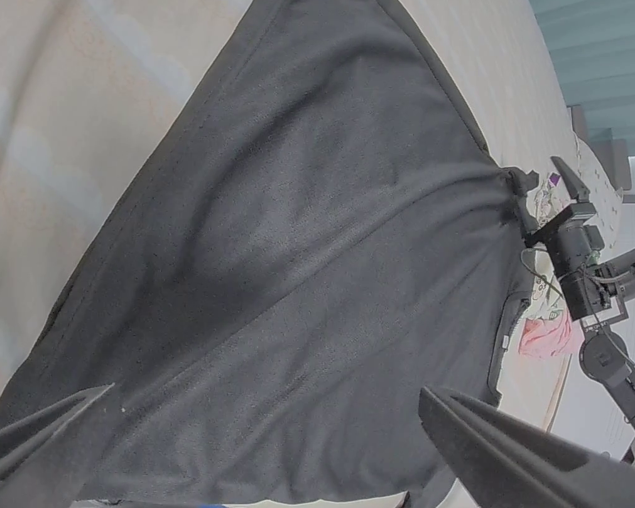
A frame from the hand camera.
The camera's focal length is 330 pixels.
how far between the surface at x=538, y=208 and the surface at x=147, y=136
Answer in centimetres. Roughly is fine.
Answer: Roughly 73 centimetres
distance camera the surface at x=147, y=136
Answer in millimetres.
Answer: Roughly 138 millimetres
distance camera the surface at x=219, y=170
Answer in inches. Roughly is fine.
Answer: Roughly 6 inches
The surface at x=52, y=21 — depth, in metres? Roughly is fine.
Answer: Roughly 0.10 metres
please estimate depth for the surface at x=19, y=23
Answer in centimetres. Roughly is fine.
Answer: Roughly 9 centimetres
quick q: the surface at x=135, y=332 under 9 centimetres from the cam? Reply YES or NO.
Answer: NO
